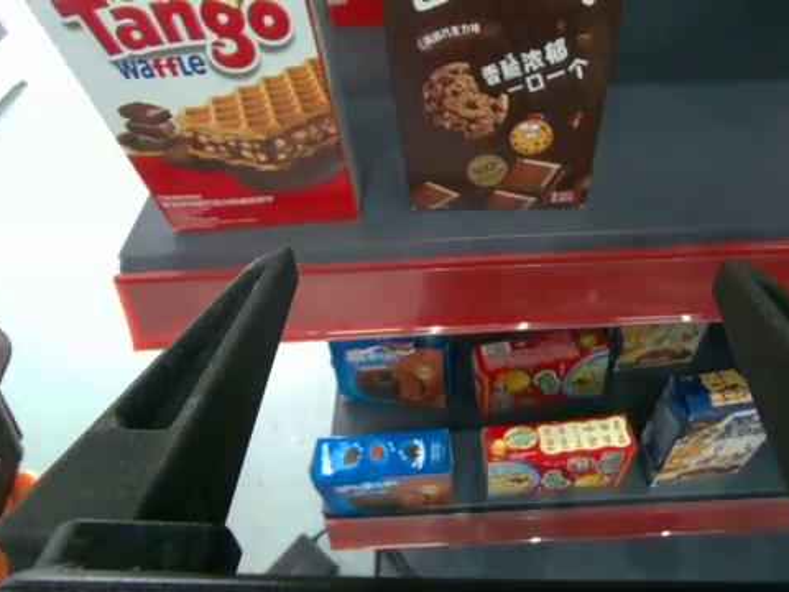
Lengthwise, the red box at (562, 454) comes in at around 155mm.
The image puts the red box at (562, 454) at a depth of 546mm.
